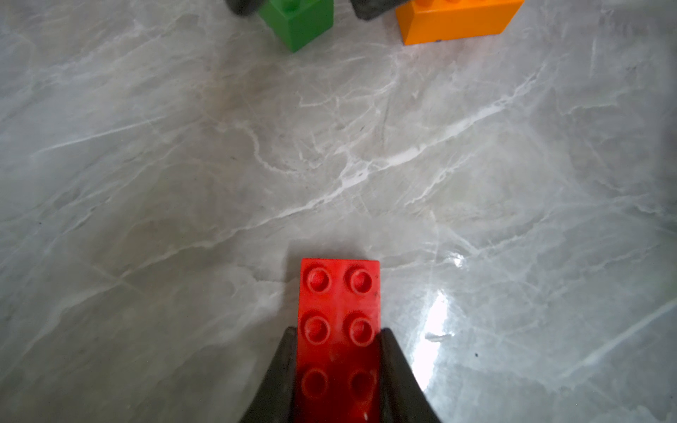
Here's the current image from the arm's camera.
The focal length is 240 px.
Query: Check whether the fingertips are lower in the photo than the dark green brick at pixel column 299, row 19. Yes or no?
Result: yes
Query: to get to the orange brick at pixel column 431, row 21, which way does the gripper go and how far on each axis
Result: 53 millimeters right, 116 millimeters up and 102 millimeters forward
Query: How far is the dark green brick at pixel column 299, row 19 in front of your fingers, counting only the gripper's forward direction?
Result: ~96 millimeters
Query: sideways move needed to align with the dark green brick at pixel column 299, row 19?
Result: 20 millimeters left
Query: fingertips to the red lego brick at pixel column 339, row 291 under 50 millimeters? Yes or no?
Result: yes
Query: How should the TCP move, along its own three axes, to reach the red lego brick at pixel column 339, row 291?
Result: 1 millimeter right, 20 millimeters up and 5 millimeters forward
